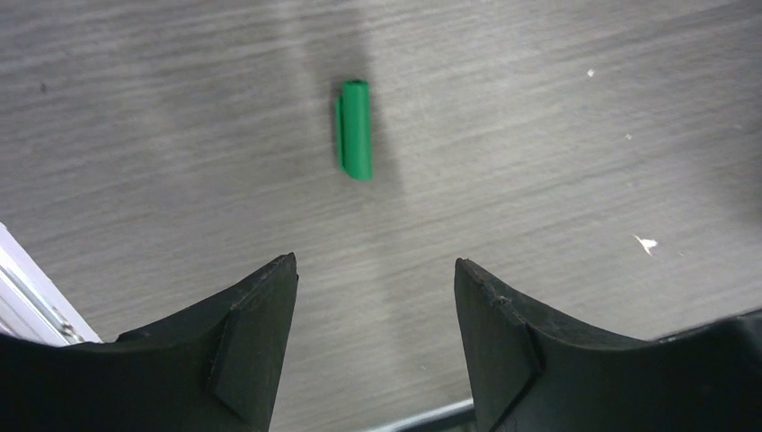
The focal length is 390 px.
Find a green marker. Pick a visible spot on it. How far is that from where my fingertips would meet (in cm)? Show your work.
Where the fingertips would meet: at (374, 265), depth ≈ 14.9 cm
Green marker: at (353, 103), depth ≈ 15.7 cm
Forward = object depth − fingertip depth = 15.7 − 14.9 = 0.8 cm
Right of the fingertips ≈ -0.9 cm
Down from the fingertips ≈ -6.4 cm
Straight-line distance = √(forward² + right² + down²) = √(0.8² + (-0.9)² + (-6.4)²) = 6.5 cm
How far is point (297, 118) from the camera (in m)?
0.164
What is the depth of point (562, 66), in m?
0.174
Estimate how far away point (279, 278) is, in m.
0.124
